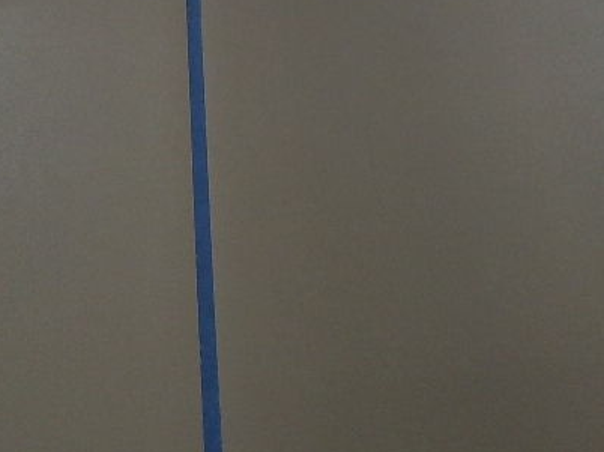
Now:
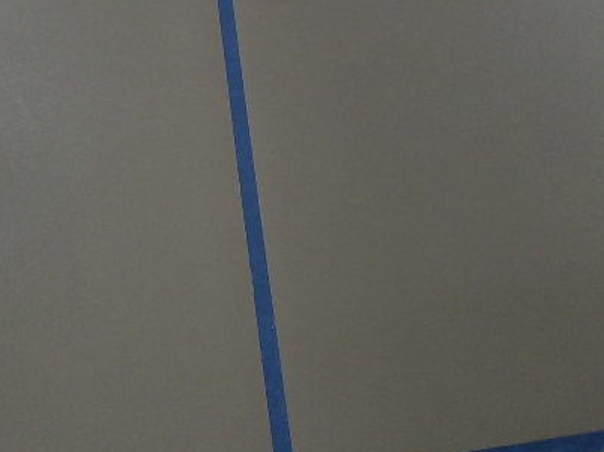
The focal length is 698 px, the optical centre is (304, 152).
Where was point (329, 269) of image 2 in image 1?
[277, 346]
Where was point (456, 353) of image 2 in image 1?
[393, 438]
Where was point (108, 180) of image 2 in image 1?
[68, 242]
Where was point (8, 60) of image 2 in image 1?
out of view
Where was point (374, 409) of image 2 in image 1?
out of view
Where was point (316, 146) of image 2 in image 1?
[273, 221]
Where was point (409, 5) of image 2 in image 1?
[373, 87]
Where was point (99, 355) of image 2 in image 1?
[45, 418]
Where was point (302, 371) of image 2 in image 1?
[243, 447]
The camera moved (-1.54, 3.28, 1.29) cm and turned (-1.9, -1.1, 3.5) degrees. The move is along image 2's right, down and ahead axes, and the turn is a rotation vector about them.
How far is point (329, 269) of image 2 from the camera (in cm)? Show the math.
In image 1: (277, 346)
Lens distortion: small
With the camera's turn undone = (277, 346) rotated by (1.9, 1.1, -3.5) degrees = (302, 322)
Shift in y = 322 - 269 = 53 px
Pixels from centre = 322 - 152 = 170 px
Depth = (focal length · move down - pixels from centre · move ahead) / shift = (698 · 3.28 - 170 · 1.29) / 53 = (2289.44 - 219.3) / 53 = 2070.14 / 53 = 39.1 cm
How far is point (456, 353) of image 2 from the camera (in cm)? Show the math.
In image 1: (393, 438)
Lens distortion: small
With the camera's turn undone = (393, 438) rotated by (1.9, 1.1, -3.5) degrees = (422, 406)
Shift in y = 406 - 353 = 53 px
Pixels from centre = 406 - 152 = 254 px
Depth = (focal length · move down - pixels from centre · move ahead) / shift = (698 · 3.28 - 254 · 1.29) / 53 = (2289.44 - 327.66) / 53 = 1961.78 / 53 = 37.0 cm
